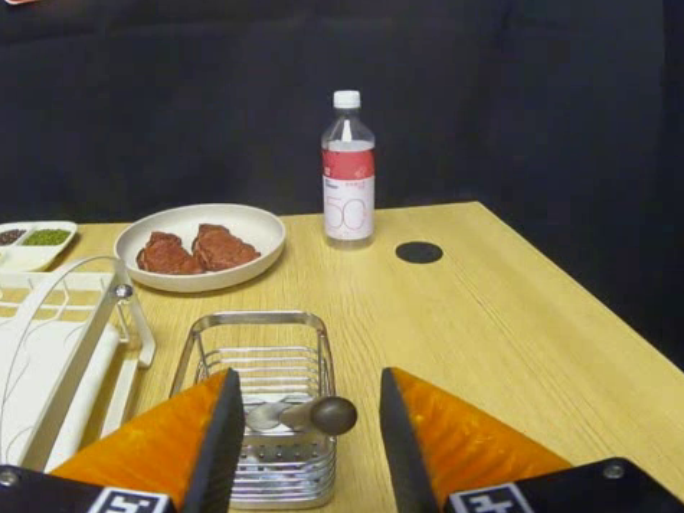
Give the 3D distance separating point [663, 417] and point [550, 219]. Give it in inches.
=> 21.8
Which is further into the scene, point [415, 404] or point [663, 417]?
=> point [663, 417]
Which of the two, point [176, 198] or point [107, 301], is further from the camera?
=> point [176, 198]
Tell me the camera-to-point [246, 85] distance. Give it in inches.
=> 23.3
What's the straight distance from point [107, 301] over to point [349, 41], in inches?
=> 19.6
